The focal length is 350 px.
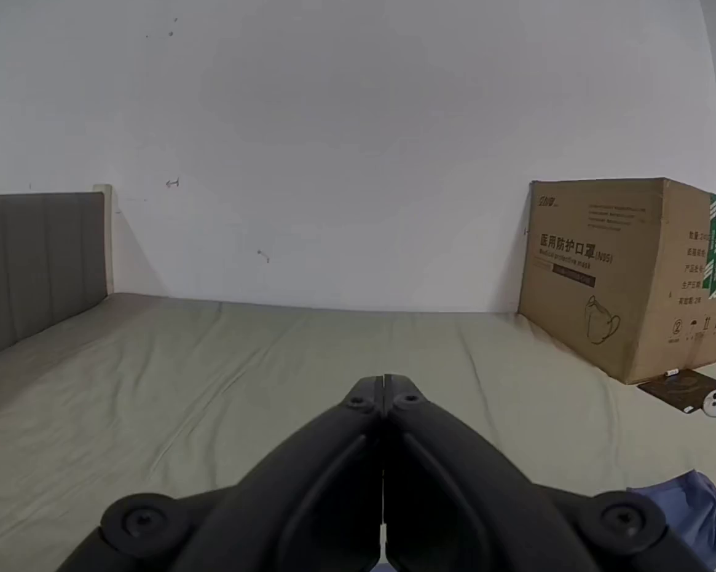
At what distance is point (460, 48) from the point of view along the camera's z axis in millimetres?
993

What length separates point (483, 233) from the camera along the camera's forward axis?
116.8 centimetres

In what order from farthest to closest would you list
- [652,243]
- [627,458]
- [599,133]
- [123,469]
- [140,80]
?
[599,133] → [140,80] → [652,243] → [627,458] → [123,469]

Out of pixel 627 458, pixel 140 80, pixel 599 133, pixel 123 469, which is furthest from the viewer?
pixel 599 133

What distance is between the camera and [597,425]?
524 mm

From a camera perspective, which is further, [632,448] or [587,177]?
[587,177]

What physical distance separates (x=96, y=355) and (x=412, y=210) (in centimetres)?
100.3

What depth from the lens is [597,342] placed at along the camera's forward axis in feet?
2.584

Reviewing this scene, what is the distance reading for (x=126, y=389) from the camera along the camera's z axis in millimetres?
561

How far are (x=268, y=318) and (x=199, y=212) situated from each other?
42.9 cm

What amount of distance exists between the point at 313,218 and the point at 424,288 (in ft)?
1.465

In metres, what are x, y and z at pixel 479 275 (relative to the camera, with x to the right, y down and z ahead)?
(0.433, -0.032, 1.205)

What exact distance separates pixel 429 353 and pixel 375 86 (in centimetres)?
84.8

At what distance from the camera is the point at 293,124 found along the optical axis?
1028mm

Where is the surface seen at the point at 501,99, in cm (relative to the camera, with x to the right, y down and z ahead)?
(51.1, -65.6, 105.0)

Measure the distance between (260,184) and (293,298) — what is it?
39.4 centimetres

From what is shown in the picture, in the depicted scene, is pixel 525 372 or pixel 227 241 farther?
pixel 227 241

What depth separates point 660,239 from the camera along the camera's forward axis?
57.6 centimetres

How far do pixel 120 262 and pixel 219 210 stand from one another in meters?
0.447

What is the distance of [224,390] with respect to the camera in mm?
625

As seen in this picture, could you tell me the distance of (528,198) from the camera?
1150 millimetres

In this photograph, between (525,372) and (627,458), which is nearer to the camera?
(627,458)

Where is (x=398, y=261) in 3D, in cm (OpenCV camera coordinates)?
(13.6, -8.1, 116.8)
